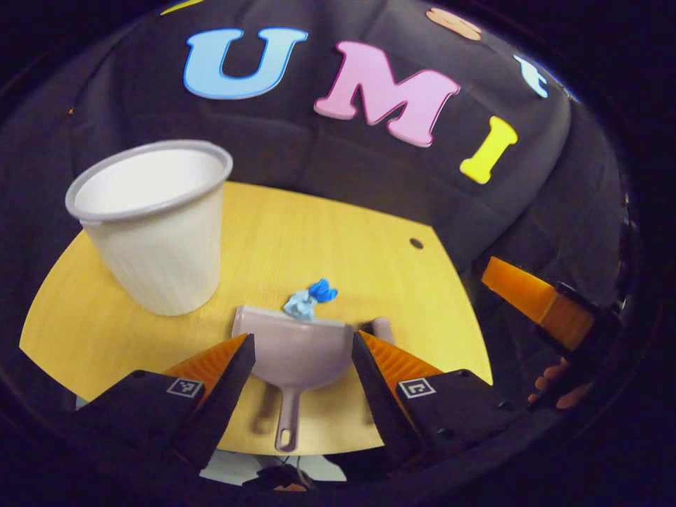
Ranking the spot at pixel (236, 371) and the spot at pixel (129, 377) by depth, the farther comes out as the spot at pixel (236, 371).
The estimated depth of the spot at pixel (235, 346) from the camera is 11.5 centimetres.
The spot at pixel (238, 343) and the spot at pixel (191, 384) differ in depth, and the closer of them is the spot at pixel (191, 384).
